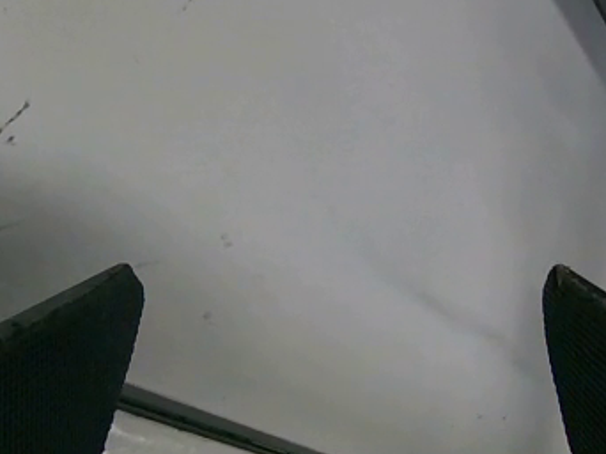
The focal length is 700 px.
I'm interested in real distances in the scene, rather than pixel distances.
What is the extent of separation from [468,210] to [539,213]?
0.091m

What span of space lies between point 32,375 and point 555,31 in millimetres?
463

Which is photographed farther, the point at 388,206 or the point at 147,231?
the point at 388,206

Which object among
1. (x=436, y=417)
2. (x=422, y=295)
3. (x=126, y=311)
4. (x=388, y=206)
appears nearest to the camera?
(x=126, y=311)

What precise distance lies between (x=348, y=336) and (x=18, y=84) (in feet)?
0.793

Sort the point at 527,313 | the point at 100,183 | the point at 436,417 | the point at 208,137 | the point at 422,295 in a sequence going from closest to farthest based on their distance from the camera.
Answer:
the point at 100,183 < the point at 208,137 < the point at 422,295 < the point at 436,417 < the point at 527,313

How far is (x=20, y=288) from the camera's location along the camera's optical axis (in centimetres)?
30.3

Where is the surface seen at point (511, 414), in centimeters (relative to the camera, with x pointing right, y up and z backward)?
(17.8, -16.0, -58.8)

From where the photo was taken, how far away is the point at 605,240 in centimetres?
60.8

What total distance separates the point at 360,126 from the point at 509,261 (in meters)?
0.198

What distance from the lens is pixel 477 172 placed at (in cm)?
46.8

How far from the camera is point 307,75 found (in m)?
0.360

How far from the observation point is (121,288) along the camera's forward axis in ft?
0.465

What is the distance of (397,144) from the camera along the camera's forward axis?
1.356 feet

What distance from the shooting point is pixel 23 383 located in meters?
0.104

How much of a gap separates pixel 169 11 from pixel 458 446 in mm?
405

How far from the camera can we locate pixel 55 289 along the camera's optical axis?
0.313 m

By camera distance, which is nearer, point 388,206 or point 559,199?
point 388,206

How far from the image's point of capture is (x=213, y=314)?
0.367m

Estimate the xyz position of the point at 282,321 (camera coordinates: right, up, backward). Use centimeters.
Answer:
(-1.1, -5.3, -39.8)

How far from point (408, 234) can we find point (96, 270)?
0.201 m

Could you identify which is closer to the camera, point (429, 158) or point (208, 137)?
point (208, 137)

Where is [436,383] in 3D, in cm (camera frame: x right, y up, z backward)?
(9.8, -11.4, -50.6)
